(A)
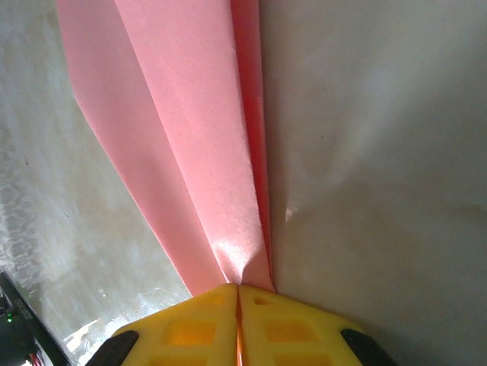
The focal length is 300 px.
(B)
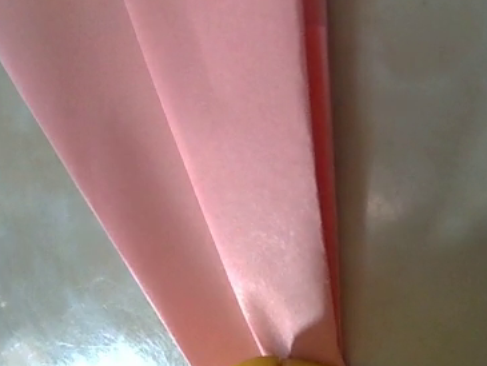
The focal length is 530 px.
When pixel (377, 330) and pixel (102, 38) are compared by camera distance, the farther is pixel (102, 38).
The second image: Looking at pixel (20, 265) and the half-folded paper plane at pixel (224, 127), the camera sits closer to the half-folded paper plane at pixel (224, 127).
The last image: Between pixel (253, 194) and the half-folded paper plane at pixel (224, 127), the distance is 1.1 centimetres.
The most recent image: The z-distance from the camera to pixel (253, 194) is 8.2 centimetres.
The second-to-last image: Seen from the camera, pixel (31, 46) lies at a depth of 14.4 centimetres.
